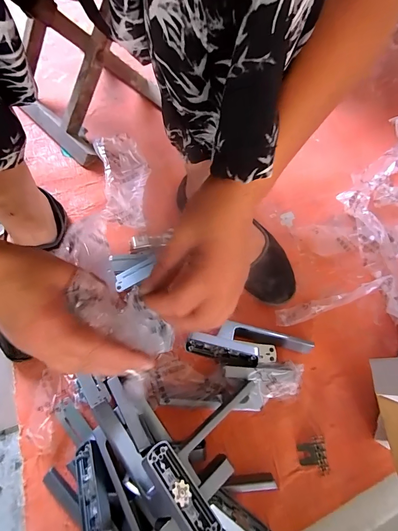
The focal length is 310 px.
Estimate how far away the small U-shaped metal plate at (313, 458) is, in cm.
40.0
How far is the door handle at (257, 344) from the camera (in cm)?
43.9
